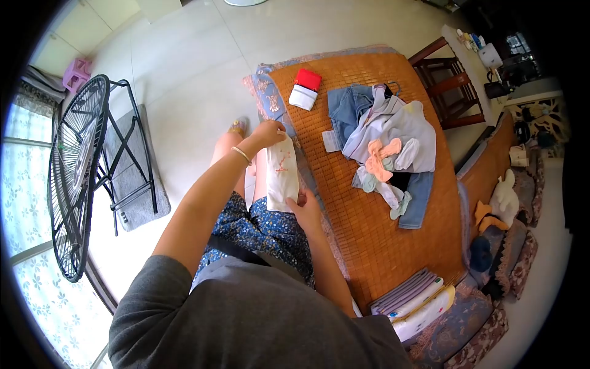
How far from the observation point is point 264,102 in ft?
2.14

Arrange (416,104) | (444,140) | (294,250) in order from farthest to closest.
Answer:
(444,140), (416,104), (294,250)

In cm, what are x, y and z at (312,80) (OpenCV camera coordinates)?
(8.3, -37.6, 59.9)

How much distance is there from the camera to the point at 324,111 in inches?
25.14

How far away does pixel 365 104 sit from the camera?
0.58 meters

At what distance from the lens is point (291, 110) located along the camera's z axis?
0.63m

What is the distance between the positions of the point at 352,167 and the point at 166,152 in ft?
3.54

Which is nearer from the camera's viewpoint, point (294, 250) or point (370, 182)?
point (294, 250)

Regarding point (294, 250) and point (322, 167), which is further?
point (322, 167)

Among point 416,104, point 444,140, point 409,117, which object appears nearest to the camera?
point 409,117

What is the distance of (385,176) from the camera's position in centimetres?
56.4

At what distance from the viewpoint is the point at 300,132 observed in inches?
25.30

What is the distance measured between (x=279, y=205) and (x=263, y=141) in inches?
6.72

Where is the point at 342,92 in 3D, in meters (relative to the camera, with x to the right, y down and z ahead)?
(0.193, -0.334, 0.600)

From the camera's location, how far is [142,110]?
919mm

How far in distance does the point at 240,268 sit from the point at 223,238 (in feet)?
0.51

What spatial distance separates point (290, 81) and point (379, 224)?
0.66m

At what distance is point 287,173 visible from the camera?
0.52 m

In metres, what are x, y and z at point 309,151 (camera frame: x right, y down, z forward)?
(0.073, -0.121, 0.653)

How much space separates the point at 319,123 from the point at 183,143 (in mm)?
905

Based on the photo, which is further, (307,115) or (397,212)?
(397,212)

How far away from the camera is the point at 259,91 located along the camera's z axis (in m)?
0.65

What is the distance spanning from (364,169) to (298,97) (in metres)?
0.34
